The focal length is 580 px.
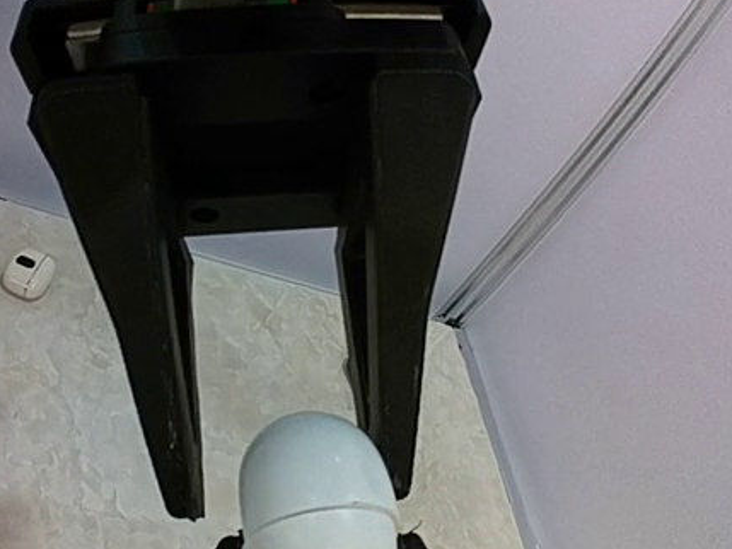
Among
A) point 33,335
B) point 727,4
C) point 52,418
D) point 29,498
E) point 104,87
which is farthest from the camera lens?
point 727,4

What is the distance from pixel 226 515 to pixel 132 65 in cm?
43.2

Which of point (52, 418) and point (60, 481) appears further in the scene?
point (52, 418)

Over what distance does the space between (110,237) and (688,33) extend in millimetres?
718

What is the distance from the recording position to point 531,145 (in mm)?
697

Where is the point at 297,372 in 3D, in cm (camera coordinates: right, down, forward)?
(-7.1, 10.4, 60.6)

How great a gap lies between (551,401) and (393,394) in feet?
2.089

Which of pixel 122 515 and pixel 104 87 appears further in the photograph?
pixel 122 515

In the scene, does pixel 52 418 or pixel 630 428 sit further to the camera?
pixel 630 428

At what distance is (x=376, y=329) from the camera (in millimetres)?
100

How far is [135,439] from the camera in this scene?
0.448 m

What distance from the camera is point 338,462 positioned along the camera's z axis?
83 millimetres

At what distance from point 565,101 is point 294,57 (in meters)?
0.636

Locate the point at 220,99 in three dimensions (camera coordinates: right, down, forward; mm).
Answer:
(-28, -34, 107)

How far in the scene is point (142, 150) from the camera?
92 millimetres

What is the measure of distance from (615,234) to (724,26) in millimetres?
292

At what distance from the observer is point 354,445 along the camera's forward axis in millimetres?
87

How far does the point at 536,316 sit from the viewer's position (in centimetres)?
74.5

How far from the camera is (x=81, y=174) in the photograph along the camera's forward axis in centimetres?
9.0

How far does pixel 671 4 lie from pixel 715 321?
37.2cm

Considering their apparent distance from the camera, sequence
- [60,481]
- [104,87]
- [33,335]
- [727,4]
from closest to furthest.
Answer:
[104,87], [60,481], [33,335], [727,4]

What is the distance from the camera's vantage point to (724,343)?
505 mm

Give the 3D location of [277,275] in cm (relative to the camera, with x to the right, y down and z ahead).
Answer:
(-11.5, 0.1, 74.7)
